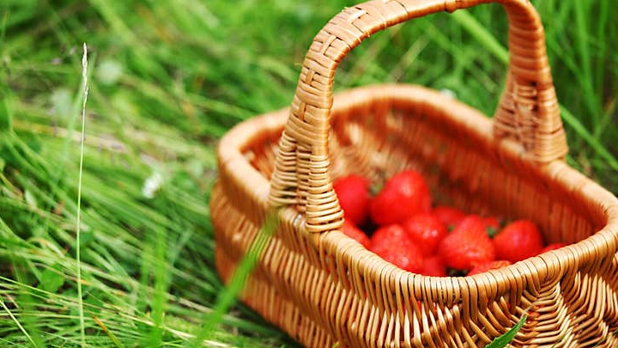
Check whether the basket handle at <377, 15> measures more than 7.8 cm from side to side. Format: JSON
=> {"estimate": true}
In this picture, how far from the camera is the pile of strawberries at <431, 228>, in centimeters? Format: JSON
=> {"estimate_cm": 63.4}
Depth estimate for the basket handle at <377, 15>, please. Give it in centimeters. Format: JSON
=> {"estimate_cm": 54.9}
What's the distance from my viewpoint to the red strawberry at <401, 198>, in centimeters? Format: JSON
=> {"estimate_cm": 64.9}
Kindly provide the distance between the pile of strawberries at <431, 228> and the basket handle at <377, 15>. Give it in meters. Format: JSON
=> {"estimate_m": 0.137}
